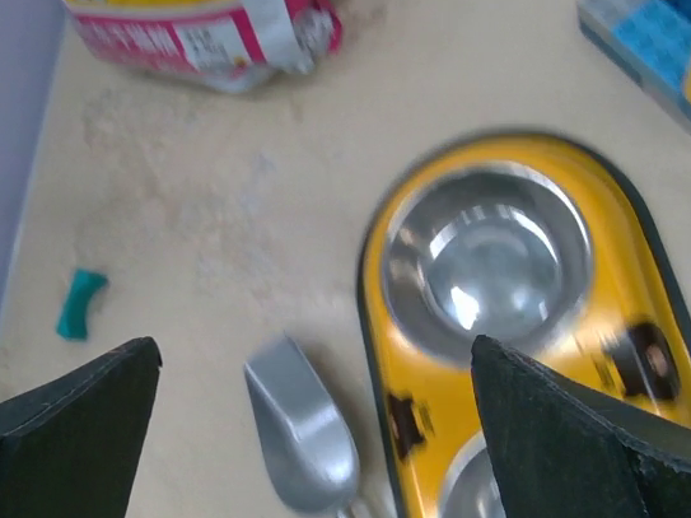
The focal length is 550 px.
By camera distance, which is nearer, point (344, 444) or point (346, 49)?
point (344, 444)

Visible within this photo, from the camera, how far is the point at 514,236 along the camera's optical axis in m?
0.398

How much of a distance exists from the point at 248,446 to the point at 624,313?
0.317m

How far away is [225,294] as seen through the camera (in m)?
0.516

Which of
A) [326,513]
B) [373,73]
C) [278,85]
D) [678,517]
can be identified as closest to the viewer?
[678,517]

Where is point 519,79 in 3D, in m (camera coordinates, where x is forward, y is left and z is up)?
(0.430, -0.131, 0.135)

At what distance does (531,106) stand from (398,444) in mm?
265

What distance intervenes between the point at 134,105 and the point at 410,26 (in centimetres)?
32.5

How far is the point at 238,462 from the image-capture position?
477 mm

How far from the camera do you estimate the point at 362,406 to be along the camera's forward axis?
0.437m

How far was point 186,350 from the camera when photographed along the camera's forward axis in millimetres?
525

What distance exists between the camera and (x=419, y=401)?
1.218 feet

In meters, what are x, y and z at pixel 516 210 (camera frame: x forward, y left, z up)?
(0.392, -0.118, 0.033)

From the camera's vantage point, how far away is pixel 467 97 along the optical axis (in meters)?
0.446

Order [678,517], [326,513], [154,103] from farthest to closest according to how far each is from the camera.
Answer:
[154,103]
[326,513]
[678,517]

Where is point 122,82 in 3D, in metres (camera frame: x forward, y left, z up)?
(0.635, 0.259, 0.205)

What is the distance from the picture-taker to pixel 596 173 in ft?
1.230

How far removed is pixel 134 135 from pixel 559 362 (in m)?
0.497

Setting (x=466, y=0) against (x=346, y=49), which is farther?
(x=346, y=49)

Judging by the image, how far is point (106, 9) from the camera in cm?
46.1

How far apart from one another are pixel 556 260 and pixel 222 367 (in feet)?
0.989

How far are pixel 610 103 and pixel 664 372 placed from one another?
18.9cm

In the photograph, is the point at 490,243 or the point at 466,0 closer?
the point at 490,243
